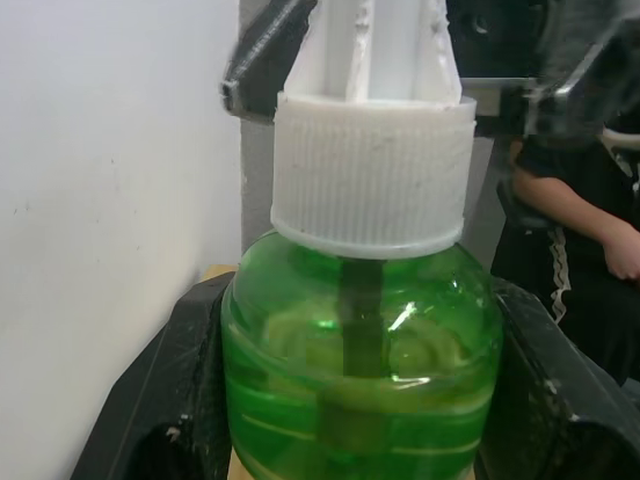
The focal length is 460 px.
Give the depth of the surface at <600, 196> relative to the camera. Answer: 91.0cm or so.
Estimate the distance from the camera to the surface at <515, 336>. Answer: About 6.8cm.
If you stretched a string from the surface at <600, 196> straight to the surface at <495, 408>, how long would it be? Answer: That's roughly 99.3cm.
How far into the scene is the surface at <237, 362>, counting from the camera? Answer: 6.6cm.
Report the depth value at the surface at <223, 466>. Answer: 7.2cm, roughly.
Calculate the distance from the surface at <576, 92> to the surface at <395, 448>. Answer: It's about 6.4cm.
